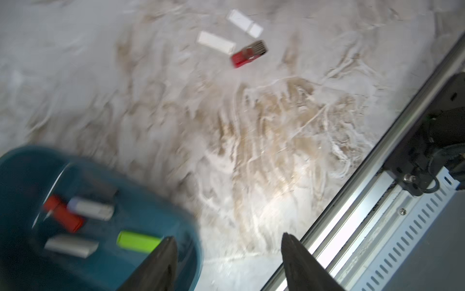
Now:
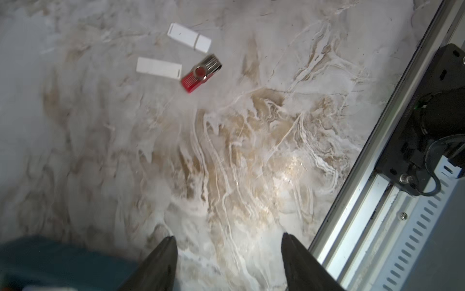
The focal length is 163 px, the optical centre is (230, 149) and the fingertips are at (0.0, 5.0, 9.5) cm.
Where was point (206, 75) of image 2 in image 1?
[252, 56]
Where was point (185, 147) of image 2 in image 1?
[224, 112]
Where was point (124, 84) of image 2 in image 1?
[185, 50]
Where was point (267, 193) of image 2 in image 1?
[286, 166]
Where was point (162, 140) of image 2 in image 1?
[206, 102]
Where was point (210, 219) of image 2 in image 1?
[234, 177]
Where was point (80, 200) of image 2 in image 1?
[129, 137]
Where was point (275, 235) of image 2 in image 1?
[287, 203]
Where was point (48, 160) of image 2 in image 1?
[110, 99]
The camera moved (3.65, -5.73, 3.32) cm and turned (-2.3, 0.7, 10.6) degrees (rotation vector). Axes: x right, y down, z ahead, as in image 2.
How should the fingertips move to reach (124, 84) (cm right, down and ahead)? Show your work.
Match in image 1: (185, 50)
Lens distortion: small
With the camera's turn undone = (185, 50) rotated by (2.3, -0.7, -10.6) degrees = (163, 51)
Parallax in x = 163 - 124 = 39 px
Pixels from centre = 163 - 230 = -67 px
Depth = (focal length × move right - pixels from centre × move ahead) / parallax = (163 × 3.65 - (-67) × 3.32) / 39 = (594.95 - (-222.44)) / 39 = 817.39 / 39 = 21.0 cm
Right of the camera ≈ -13.7 cm
Down from the camera ≈ -7.8 cm
Offset = (right, down, depth) - fingertips = (-13.7, -7.8, 21.0) - (0.0, 5.0, 9.5) = (-13.7, -12.8, 11.5) cm
Between the fingers? no
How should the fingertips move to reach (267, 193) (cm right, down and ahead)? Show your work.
Match in image 1: (286, 166)
Lens distortion: small
With the camera's turn undone = (286, 166) rotated by (2.3, -0.7, -10.6) degrees = (285, 149)
Parallax in y = 149 - 193 = -44 px
Pixels from centre = 149 - 149 = 0 px
Depth = (focal length × move down - pixels from centre × move ahead) / parallax = (163 × (-5.73) - 0 × 3.32) / (-44) = (-933.99 - 0) / (-44) = -933.99 / (-44) = 21.2 cm
Right of the camera ≈ 4.9 cm
Down from the camera ≈ 5.4 cm
Offset = (right, down, depth) - fingertips = (4.9, 5.4, 21.2) - (0.0, 5.0, 9.5) = (4.9, 0.4, 11.7) cm
Between the fingers? no
